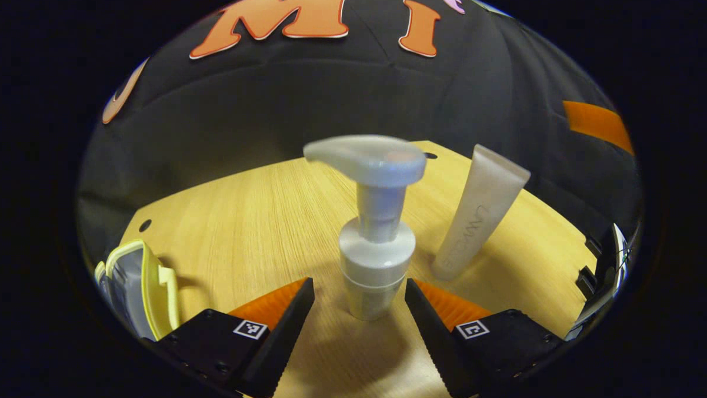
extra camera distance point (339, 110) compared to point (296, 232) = 185 mm
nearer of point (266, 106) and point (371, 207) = point (371, 207)
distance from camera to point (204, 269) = 202 mm
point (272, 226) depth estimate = 287 mm
